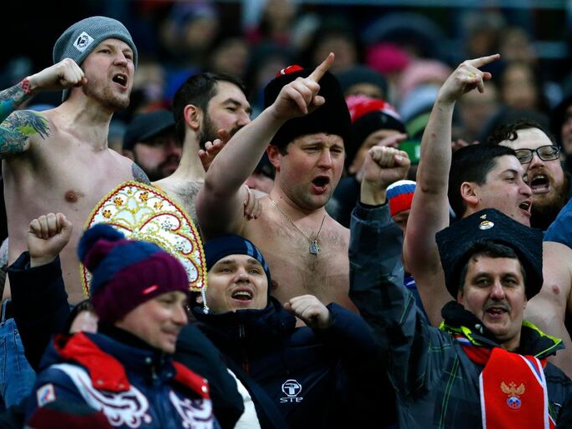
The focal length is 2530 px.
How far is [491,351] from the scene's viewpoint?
11827 mm

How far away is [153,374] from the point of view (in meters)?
9.50

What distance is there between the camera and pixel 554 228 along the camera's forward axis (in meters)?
14.7

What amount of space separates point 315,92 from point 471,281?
1.26 m

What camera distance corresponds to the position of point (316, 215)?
14.0 meters

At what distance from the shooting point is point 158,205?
12.6 metres

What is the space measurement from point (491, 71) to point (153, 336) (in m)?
18.3

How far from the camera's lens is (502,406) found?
37.7ft

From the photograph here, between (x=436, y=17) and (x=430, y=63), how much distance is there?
4346 mm

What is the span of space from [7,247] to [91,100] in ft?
3.39

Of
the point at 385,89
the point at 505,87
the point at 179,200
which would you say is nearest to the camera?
the point at 179,200

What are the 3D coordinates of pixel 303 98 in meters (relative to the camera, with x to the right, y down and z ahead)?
(0.08, -0.53, 11.59)

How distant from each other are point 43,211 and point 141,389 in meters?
4.04

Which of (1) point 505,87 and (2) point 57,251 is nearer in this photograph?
(2) point 57,251

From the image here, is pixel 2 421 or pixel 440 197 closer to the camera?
pixel 2 421

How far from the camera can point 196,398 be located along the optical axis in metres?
9.79

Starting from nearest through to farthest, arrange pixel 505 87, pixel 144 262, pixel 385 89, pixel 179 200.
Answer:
pixel 144 262 < pixel 179 200 < pixel 385 89 < pixel 505 87

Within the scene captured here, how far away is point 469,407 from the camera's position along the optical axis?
1153cm

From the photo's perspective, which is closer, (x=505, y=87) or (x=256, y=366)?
(x=256, y=366)

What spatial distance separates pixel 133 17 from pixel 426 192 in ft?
55.7

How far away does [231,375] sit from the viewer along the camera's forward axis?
10967 millimetres

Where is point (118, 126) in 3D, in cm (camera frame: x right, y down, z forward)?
(-144, -76, 2182)

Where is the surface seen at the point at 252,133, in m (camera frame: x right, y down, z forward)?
(-0.16, -0.38, 11.98)
